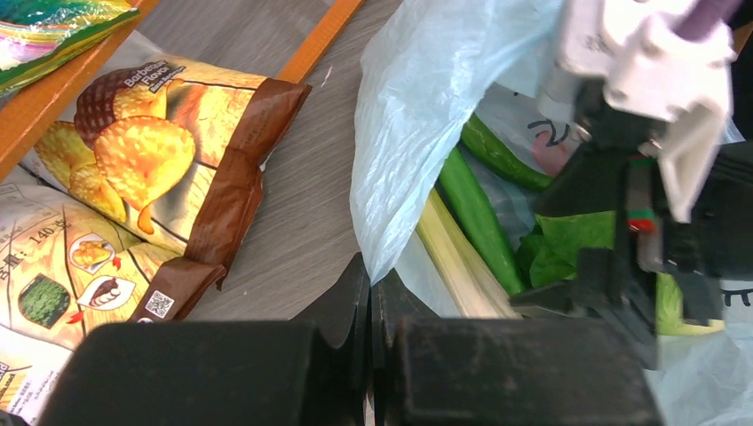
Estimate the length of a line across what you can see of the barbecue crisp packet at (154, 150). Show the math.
True size: about 13.7 cm
Endpoints: (122, 225), (194, 61)
Size in the image = sqrt((194 - 122)^2 + (225 - 61)^2) = 179 px
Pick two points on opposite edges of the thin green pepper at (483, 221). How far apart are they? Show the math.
True size: about 3.1 cm
Endpoints: (464, 232), (496, 215)
Size in the image = sqrt((496 - 464)^2 + (232 - 215)^2) = 36 px
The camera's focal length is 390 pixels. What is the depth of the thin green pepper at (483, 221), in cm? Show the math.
Distance = focal length * true size / size in the image = 390 * 3.1 / 36 = 33.6 cm
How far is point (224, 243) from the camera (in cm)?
31.0
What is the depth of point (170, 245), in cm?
29.5
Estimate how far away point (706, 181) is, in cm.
14.3
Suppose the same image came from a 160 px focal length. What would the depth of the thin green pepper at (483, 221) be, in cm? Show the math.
Distance = focal length * true size / size in the image = 160 * 3.1 / 36 = 13.8 cm
